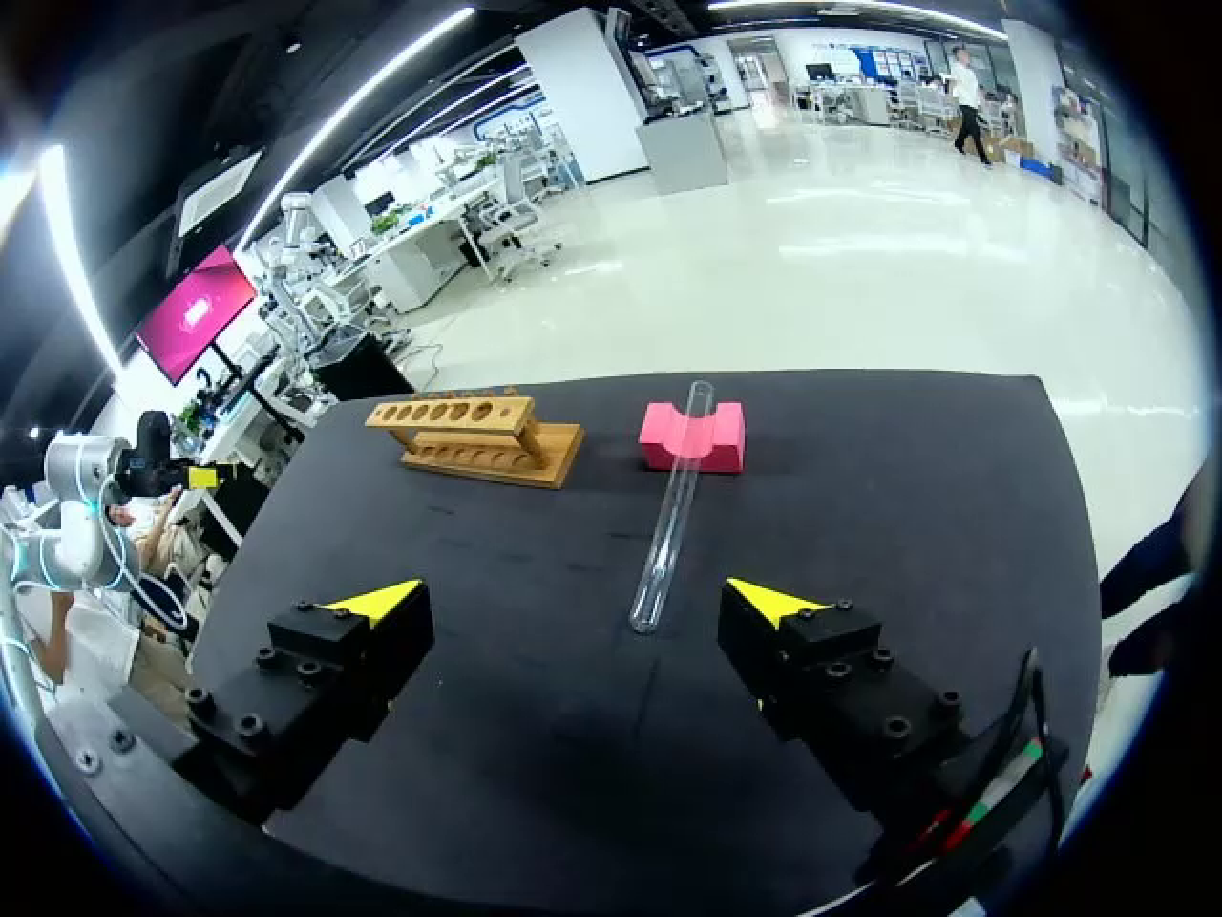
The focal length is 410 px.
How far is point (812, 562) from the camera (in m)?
0.235
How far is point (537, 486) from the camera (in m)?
0.375
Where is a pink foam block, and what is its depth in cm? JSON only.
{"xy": [715, 440], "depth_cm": 29.0}
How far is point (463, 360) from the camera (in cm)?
240.8
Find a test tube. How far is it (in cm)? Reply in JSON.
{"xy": [673, 516], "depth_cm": 29.7}
